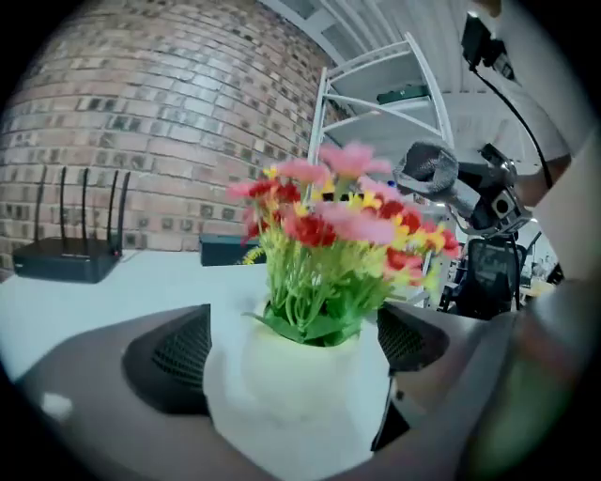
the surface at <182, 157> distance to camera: 34.7 centimeters
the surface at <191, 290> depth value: 21.7 centimeters
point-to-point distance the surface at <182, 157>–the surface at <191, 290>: 42.3 centimeters
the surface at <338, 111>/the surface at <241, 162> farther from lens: the surface at <338, 111>
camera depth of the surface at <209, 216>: 45.1 centimeters
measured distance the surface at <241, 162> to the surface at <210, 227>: 27.2 centimeters
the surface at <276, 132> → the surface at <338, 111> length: 65.3 centimeters
